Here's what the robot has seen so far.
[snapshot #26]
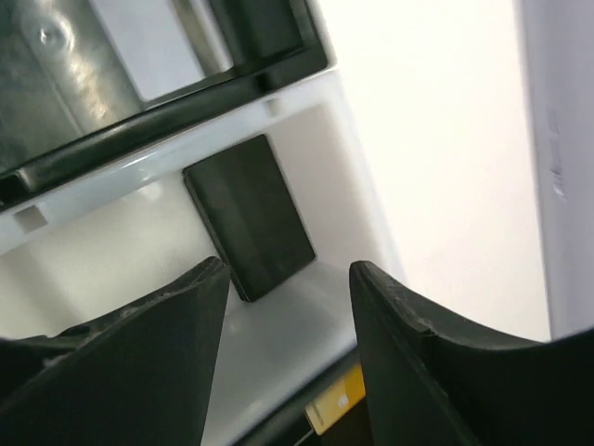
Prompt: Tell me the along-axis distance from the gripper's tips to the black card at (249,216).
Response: 0.058 m

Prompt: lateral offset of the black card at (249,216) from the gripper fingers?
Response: left 0.024 m

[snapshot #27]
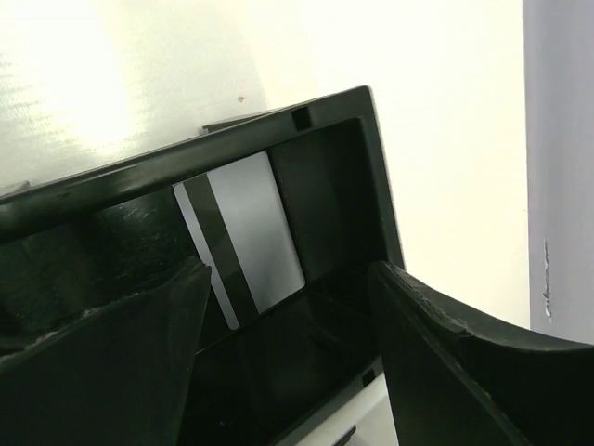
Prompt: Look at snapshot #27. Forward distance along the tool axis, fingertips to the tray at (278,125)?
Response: 0.015 m

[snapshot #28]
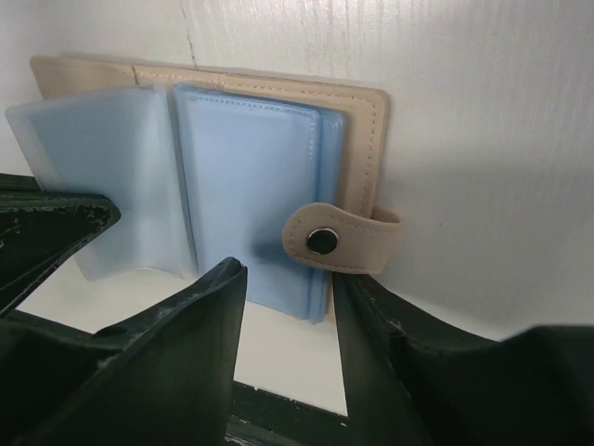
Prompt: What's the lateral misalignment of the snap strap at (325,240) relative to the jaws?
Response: right 0.012 m

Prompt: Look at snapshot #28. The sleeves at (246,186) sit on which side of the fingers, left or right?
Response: left

